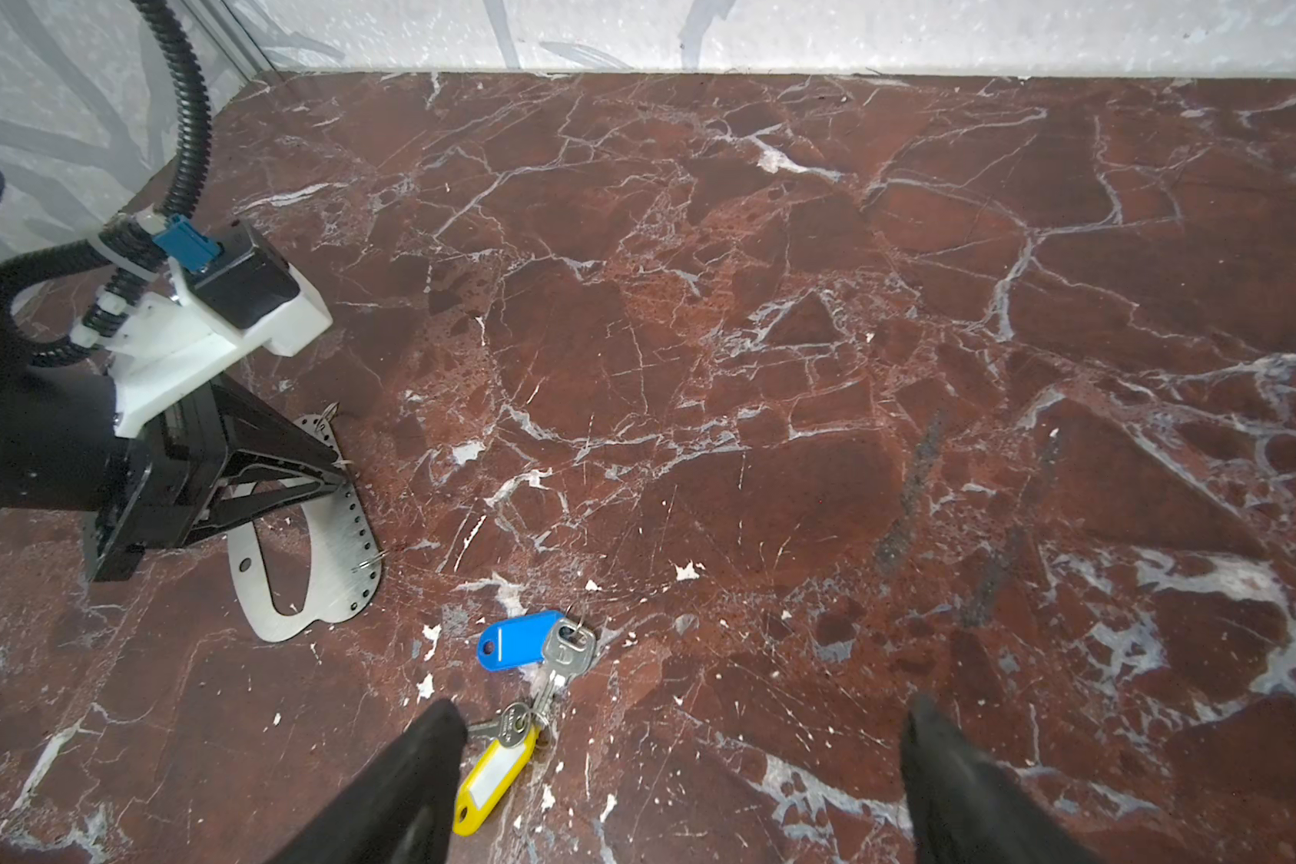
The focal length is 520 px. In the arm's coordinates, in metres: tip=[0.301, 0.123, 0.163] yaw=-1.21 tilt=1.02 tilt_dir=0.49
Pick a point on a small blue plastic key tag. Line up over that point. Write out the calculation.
Small blue plastic key tag: at (511, 643)
Going straight down, the gripper lands at: (741, 742)
Gap right in the image ≈ -0.112 m
Gap up in the image ≈ 0.042 m
Image right, in the arm's axes = (cos(yaw), sin(yaw)) = (cos(-1.21), sin(-1.21)) = (0.353, -0.936)
Image up, in the arm's axes = (-sin(yaw), cos(yaw)) = (0.936, 0.353)
Move = gap right * image right + gap up * image up = -0.112 * (0.353, -0.936) + 0.042 * (0.936, 0.353) = (0.000, 0.120) m
New position = tip + move = (0.301, 0.123) + (0.000, 0.120) = (0.301, 0.243) m
Length of the move = sqrt(0.000^2 + 0.120^2) = 0.120 m
Lined up already (within 0.02 m)? 0.120 >= 0.02, so no
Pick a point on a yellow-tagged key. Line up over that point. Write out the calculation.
Yellow-tagged key: at (501, 761)
Going straight down, the gripper lands at: (741, 742)
Gap right in the image ≈ -0.108 m
Gap up in the image ≈ -0.005 m
Image right, in the arm's axes = (cos(yaw), sin(yaw)) = (cos(-1.21), sin(-1.21)) = (0.353, -0.936)
Image up, in the arm's axes = (-sin(yaw), cos(yaw)) = (0.936, 0.353)
Move = gap right * image right + gap up * image up = -0.108 * (0.353, -0.936) + (-0.005) * (0.936, 0.353) = (-0.043, 0.099) m
New position = tip + move = (0.301, 0.123) + (-0.043, 0.099) = (0.258, 0.222) m
Length of the move = sqrt((-0.043)^2 + 0.099^2) = 0.108 m
Lined up already (within 0.02 m)? 0.108 >= 0.02, so no
